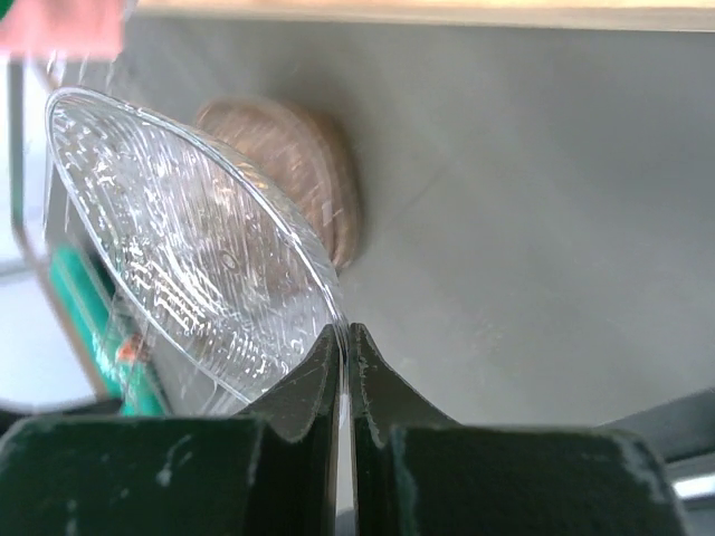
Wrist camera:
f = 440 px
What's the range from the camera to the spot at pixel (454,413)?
326 mm.
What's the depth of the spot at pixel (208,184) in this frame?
151 mm.
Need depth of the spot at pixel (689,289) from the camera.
211 mm.
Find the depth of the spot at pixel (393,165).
302 mm.
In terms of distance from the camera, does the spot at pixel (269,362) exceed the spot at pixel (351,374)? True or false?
True.
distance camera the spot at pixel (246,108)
309 mm.
